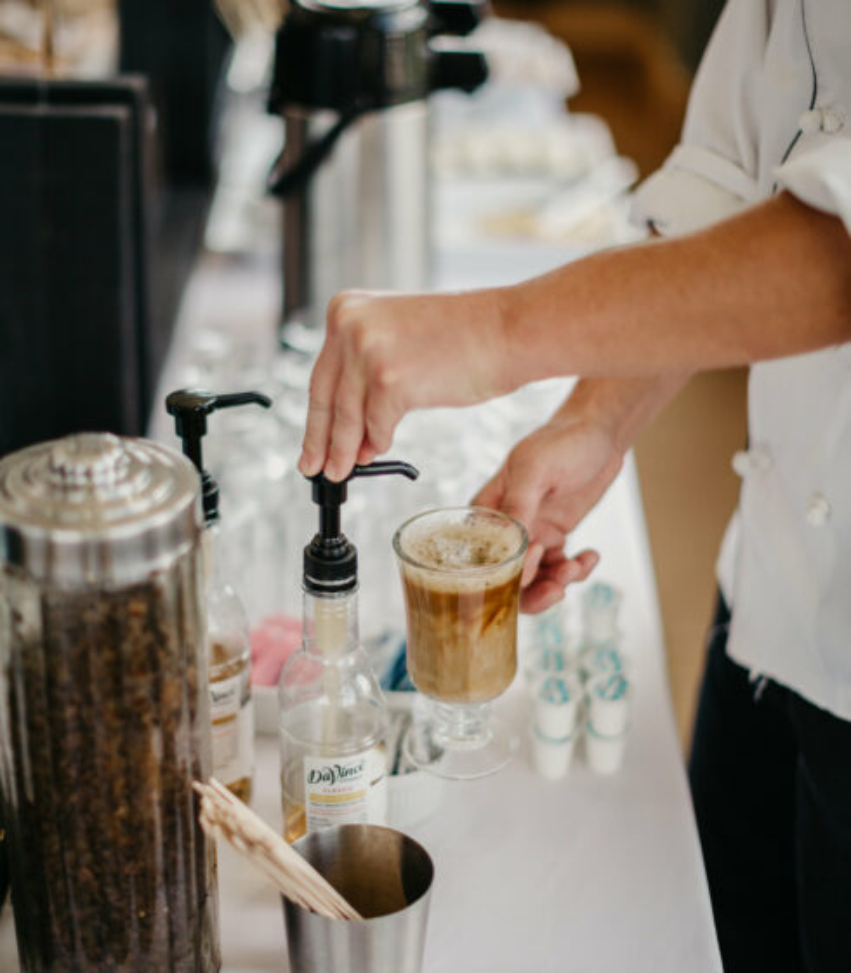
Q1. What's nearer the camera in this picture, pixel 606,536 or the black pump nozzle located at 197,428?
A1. The black pump nozzle located at 197,428

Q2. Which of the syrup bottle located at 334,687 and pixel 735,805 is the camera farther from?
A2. Pixel 735,805

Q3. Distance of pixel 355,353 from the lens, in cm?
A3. Approx. 101.2 centimetres

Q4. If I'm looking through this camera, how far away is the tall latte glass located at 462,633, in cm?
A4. Approx. 108.4 centimetres

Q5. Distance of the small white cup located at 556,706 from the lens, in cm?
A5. Approx. 120.0 centimetres

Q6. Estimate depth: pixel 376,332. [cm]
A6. Approx. 100.6 centimetres

